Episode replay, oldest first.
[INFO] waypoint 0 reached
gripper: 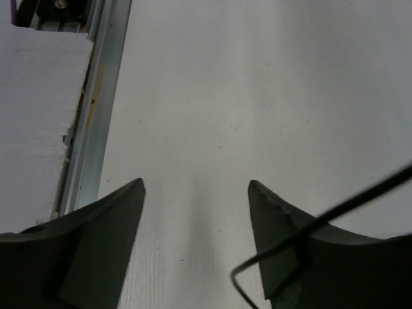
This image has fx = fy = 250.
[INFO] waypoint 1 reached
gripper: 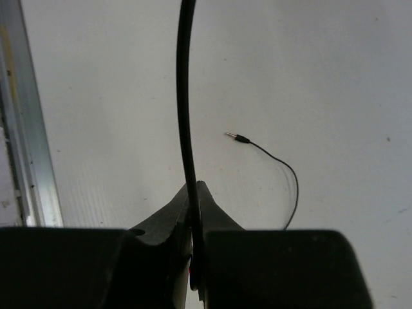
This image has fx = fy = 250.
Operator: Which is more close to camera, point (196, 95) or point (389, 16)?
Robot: point (196, 95)
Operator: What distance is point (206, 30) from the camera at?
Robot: 358 millimetres
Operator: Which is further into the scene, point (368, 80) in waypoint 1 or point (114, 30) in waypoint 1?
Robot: point (368, 80) in waypoint 1
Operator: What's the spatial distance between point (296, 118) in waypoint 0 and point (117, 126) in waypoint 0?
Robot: 222 millimetres
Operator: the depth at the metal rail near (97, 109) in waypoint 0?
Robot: 313 millimetres
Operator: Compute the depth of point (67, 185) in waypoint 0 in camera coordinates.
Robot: 278 millimetres
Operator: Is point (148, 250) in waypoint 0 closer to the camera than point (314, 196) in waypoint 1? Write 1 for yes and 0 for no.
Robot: 1
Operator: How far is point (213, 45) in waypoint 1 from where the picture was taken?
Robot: 357 millimetres
